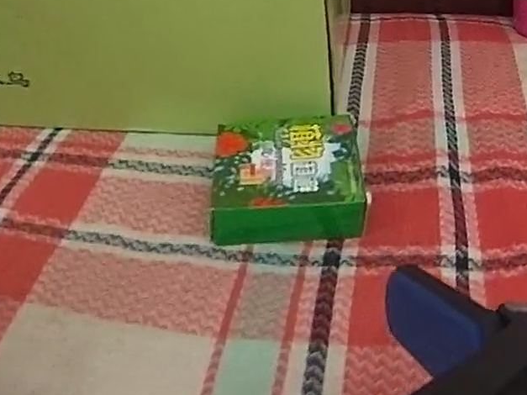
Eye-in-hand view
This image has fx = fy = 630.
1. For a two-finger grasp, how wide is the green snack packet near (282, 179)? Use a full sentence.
The real-world width of the green snack packet near (282, 179) is close to 2.4 in.
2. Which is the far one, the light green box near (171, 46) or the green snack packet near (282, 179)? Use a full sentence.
Comparing the light green box near (171, 46) with the green snack packet near (282, 179), the object at greater depth is the light green box.
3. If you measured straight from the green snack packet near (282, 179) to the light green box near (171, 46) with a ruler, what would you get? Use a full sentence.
Measured in 3D, the distance from the green snack packet near (282, 179) to the light green box near (171, 46) is 3.2 in.
